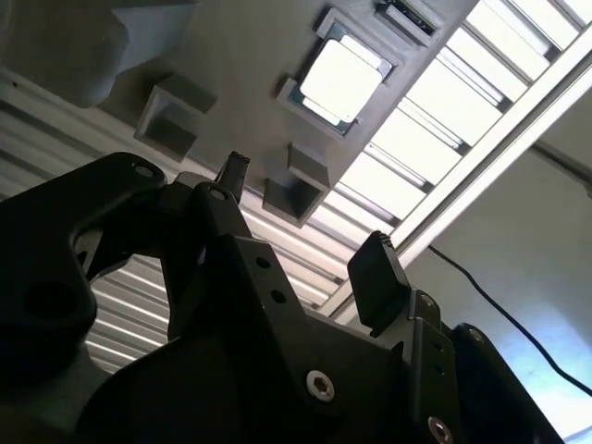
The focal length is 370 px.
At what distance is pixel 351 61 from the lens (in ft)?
0.739

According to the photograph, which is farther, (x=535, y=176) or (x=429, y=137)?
(x=535, y=176)

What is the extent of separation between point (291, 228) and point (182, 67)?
15.0cm

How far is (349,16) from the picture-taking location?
0.736 ft

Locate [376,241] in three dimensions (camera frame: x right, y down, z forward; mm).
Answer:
(32, 8, 145)

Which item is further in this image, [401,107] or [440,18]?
[401,107]

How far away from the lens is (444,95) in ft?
0.847

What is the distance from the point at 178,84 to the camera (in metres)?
0.233

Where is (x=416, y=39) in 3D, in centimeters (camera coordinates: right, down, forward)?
(7.2, -10.8, 21.5)

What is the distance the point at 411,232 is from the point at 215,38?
0.219 meters

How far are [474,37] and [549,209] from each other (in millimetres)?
687

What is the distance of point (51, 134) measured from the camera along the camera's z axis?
27.0cm

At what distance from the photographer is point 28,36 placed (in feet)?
0.349

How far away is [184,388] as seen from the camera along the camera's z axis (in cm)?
6.1

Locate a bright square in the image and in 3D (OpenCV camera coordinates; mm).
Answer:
(341, 78), at (29, -90, 230)

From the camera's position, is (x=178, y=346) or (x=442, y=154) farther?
(x=442, y=154)

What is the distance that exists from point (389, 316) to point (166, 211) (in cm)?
7.7

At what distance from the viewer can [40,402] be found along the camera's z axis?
52 millimetres
